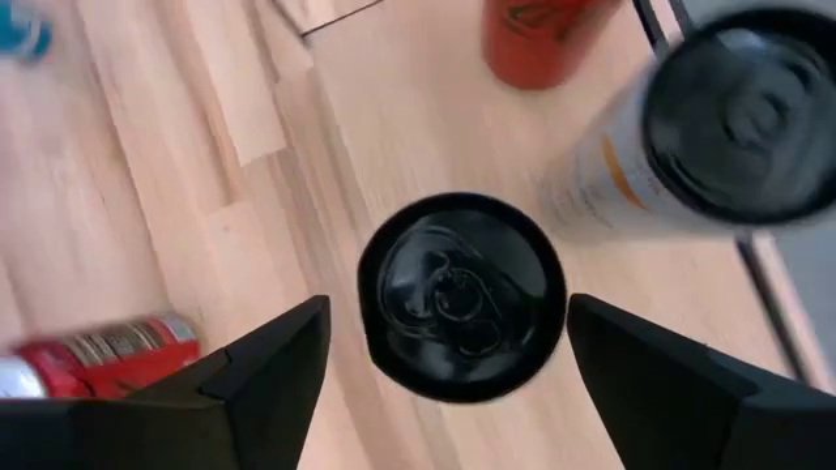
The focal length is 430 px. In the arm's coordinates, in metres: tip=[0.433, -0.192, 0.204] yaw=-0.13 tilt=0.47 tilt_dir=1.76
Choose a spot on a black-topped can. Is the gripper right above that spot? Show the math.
Black-topped can: pixel (461, 297)
Where the gripper would land: (456, 309)
Offset right in the image ≈ 0.002 m
Offset up in the image ≈ 0.003 m
Image right, in the arm's axes = (cos(yaw), sin(yaw)) = (cos(-0.13), sin(-0.13)) = (0.992, -0.130)
Image up, in the arm's axes = (-sin(yaw), cos(yaw)) = (0.130, 0.992)
Move = offset right · image right + offset up · image up = 0.002 · (0.992, -0.130) + 0.003 · (0.130, 0.992) = (0.002, 0.003) m
New position = tip + move = (0.433, -0.192) + (0.002, 0.003) = (0.435, -0.189) m
Length of the move = √(0.002² + 0.003²) = 0.004 m
Lined up (within 0.02 m)? 0.004 < 0.02, so yes
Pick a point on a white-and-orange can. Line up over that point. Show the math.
White-and-orange can: pixel (746, 111)
Where the gripper would land: (456, 309)
Offset right in the image ≈ 0.070 m
Offset up in the image ≈ 0.048 m
Image right, in the arm's axes = (cos(yaw), sin(yaw)) = (cos(-0.13), sin(-0.13)) = (0.992, -0.130)
Image up, in the arm's axes = (-sin(yaw), cos(yaw)) = (0.130, 0.992)
Move = offset right · image right + offset up · image up = 0.070 · (0.992, -0.130) + 0.048 · (0.130, 0.992) = (0.076, 0.039) m
New position = tip + move = (0.433, -0.192) + (0.076, 0.039) = (0.509, -0.153) m
Length of the move = √(0.076² + 0.039²) = 0.085 m
Already lined up (within 0.02 m)? 0.085 ≥ 0.02, so no
